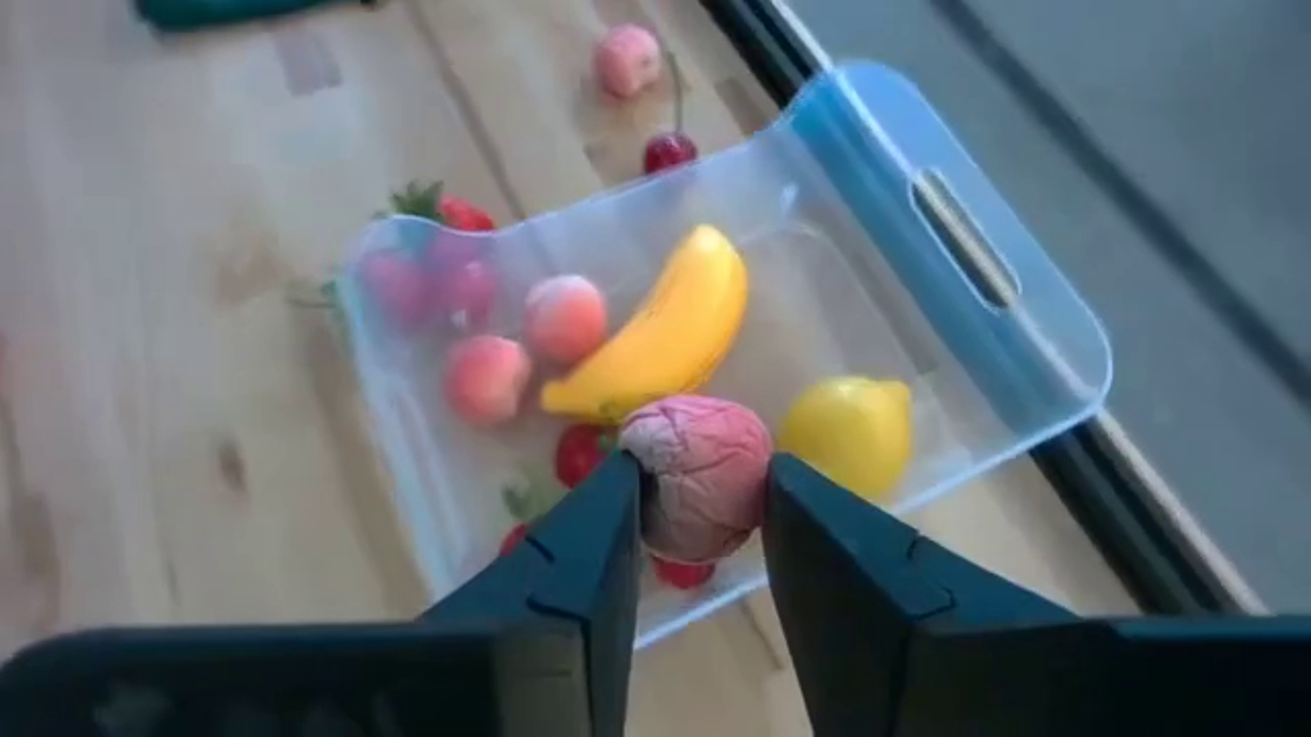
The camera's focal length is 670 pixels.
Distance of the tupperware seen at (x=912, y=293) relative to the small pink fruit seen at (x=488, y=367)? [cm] 17.4
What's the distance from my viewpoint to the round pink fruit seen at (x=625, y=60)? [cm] 30.1
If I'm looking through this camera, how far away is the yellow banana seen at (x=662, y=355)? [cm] 23.4
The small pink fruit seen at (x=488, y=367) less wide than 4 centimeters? Yes
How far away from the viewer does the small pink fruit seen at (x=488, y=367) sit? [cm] 23.3
